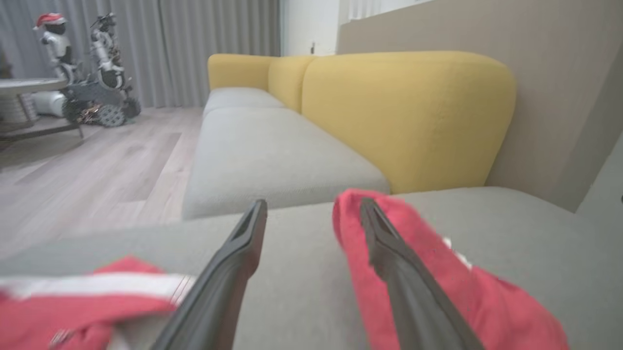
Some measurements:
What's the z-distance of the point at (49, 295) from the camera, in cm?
22.6cm.
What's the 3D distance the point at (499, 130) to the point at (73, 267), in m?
0.953m.
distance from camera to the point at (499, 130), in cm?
66.5cm.
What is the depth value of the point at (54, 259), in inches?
11.5in.
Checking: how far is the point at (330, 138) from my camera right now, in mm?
971mm.
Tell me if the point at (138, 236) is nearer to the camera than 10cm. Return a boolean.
False
